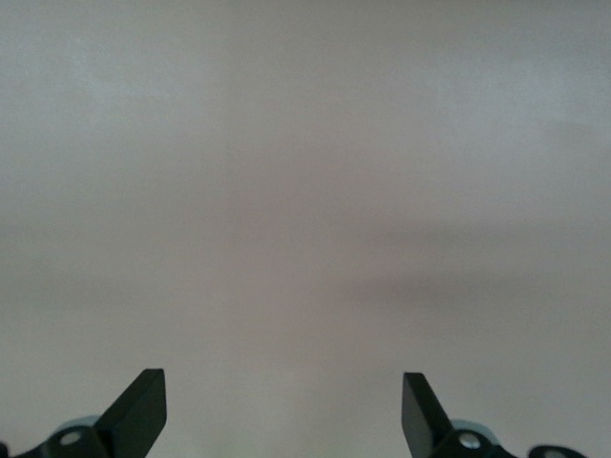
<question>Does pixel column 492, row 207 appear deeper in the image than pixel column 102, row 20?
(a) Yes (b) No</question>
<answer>(a) Yes</answer>
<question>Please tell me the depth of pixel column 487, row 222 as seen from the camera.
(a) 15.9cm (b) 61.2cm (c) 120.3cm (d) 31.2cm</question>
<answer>(b) 61.2cm</answer>
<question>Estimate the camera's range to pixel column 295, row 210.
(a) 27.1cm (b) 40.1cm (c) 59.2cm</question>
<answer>(c) 59.2cm</answer>
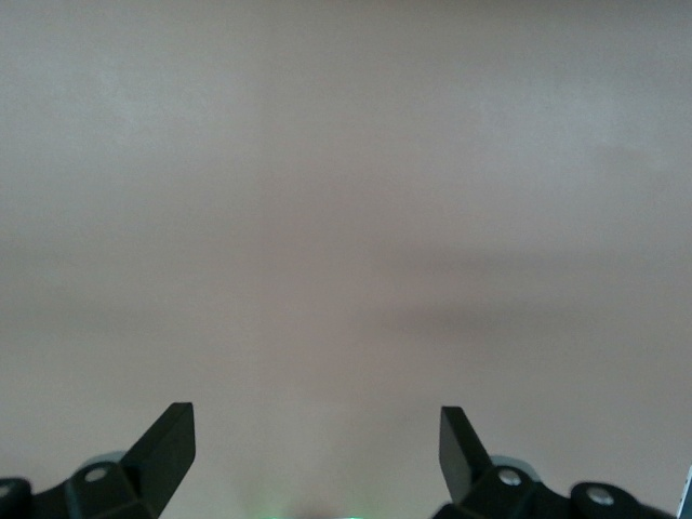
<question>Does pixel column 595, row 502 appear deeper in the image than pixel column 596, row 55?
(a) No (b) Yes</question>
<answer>(a) No</answer>
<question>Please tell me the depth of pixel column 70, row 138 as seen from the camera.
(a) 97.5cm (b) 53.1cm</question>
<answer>(b) 53.1cm</answer>
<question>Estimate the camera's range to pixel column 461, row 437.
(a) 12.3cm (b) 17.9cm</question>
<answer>(a) 12.3cm</answer>
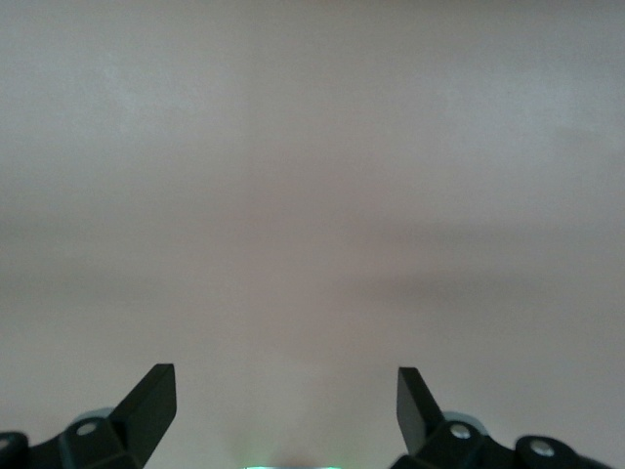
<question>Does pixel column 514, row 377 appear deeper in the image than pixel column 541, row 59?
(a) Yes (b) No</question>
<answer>(a) Yes</answer>
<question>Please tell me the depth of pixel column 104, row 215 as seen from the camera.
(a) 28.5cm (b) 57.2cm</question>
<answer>(b) 57.2cm</answer>
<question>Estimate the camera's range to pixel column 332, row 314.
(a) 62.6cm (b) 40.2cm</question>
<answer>(a) 62.6cm</answer>
